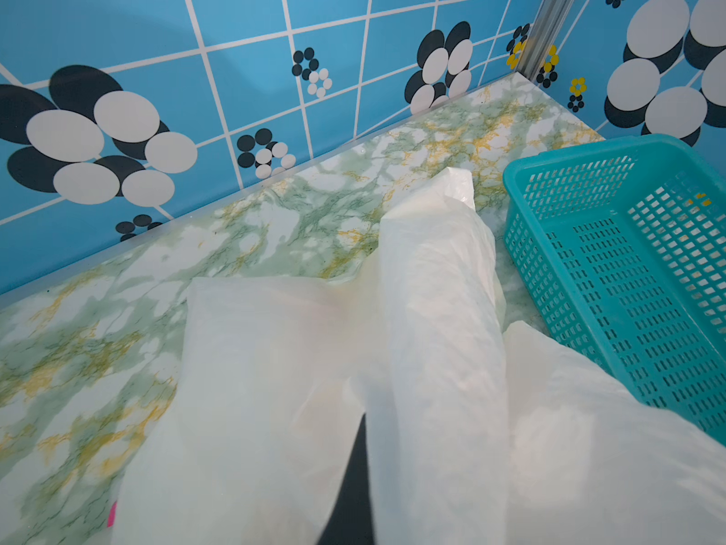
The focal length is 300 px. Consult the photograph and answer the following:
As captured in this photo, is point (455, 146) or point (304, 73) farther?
point (455, 146)

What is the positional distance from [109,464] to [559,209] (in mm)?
578

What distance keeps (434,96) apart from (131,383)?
59.8cm

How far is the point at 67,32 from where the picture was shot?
10.22 inches

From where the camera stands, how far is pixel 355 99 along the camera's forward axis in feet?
1.515

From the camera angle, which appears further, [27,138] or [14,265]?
[14,265]

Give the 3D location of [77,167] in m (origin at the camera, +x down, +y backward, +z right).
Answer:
(-0.108, -0.340, -0.311)

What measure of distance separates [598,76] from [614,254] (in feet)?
1.127

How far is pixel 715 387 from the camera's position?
1.102ft

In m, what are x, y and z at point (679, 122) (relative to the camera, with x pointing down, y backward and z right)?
(-0.226, -0.458, 0.514)

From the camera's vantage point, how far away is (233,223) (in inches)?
16.59

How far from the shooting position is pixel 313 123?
1.490 ft

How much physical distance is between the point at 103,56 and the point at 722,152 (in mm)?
809

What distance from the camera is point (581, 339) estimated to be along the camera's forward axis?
29.3cm

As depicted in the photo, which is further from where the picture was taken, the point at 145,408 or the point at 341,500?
the point at 145,408

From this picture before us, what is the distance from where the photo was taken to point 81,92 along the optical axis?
0.966ft

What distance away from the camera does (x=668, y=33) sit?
420mm

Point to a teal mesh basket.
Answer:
[652,283]
